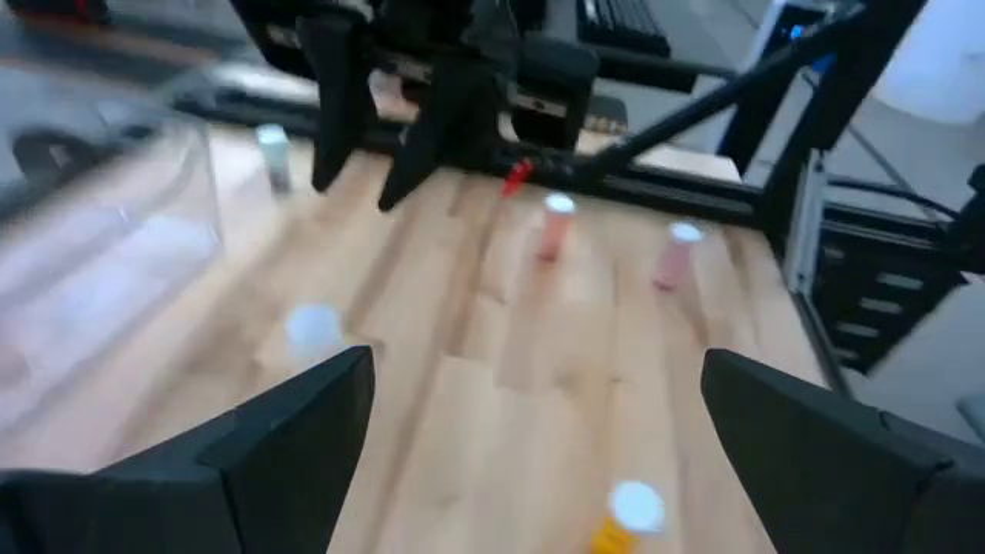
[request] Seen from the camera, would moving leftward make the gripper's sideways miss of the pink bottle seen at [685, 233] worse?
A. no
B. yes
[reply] B. yes
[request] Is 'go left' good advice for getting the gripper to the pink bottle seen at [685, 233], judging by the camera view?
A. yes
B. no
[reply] B. no
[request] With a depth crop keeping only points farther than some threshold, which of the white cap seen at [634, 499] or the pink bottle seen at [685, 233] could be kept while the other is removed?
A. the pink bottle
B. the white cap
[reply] A. the pink bottle
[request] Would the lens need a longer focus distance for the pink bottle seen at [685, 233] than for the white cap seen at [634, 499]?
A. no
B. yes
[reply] B. yes
